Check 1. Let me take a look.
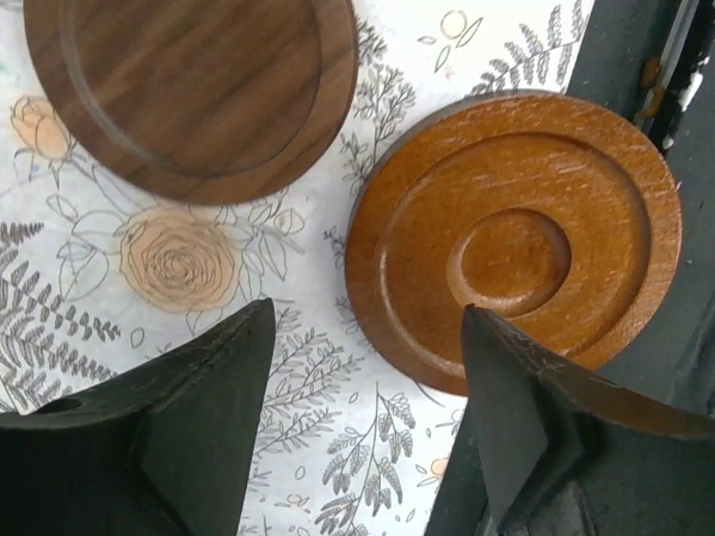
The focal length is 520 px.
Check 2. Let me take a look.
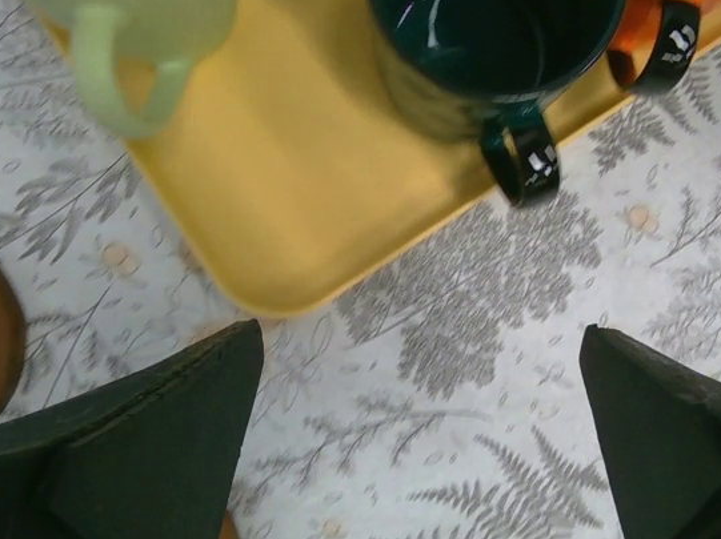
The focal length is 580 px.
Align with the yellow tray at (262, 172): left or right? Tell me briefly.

Left.

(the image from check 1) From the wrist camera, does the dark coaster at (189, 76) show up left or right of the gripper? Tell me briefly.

Hmm, left.

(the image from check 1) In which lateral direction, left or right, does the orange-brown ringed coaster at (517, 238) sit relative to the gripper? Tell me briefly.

It's right for the orange-brown ringed coaster at (517, 238).

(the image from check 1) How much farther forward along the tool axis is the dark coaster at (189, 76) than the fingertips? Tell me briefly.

Looks like 4.9 centimetres.

